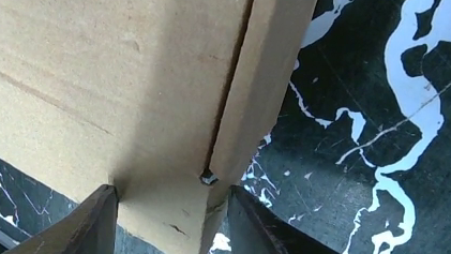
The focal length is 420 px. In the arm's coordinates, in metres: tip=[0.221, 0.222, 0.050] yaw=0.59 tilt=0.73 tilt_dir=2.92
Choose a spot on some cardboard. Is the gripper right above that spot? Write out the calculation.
Cardboard: at (102, 31)
Going straight down, the gripper lands at: (173, 197)
Offset right in the picture: about -0.011 m
Offset up in the picture: about 0.059 m
Picture right, in the arm's axes = (cos(yaw), sin(yaw)) = (cos(0.59), sin(0.59)) = (0.831, 0.556)
Picture up, in the arm's axes = (-sin(yaw), cos(yaw)) = (-0.556, 0.831)
Move = offset right * picture right + offset up * picture up = -0.011 * (0.831, 0.556) + 0.059 * (-0.556, 0.831) = (-0.042, 0.043) m
Target = tip + move = (0.221, 0.222) + (-0.042, 0.043) = (0.179, 0.265) m
Distance to move = sqrt((-0.042)^2 + 0.043^2) = 0.060 m
Lined up (within 0.02 m)? 0.060 >= 0.02, so no
